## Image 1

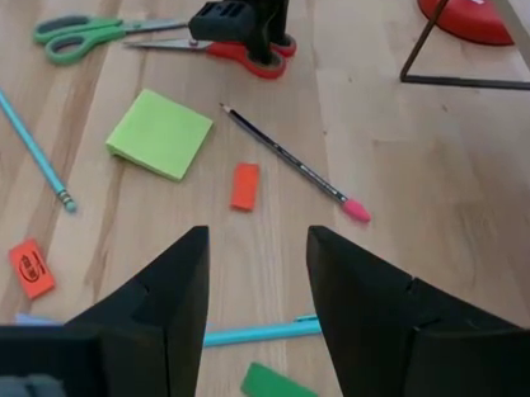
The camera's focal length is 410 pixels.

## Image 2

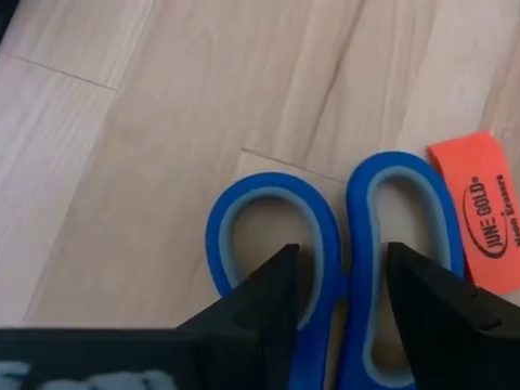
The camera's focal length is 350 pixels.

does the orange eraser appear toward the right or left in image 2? right
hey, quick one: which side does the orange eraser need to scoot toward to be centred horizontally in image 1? right
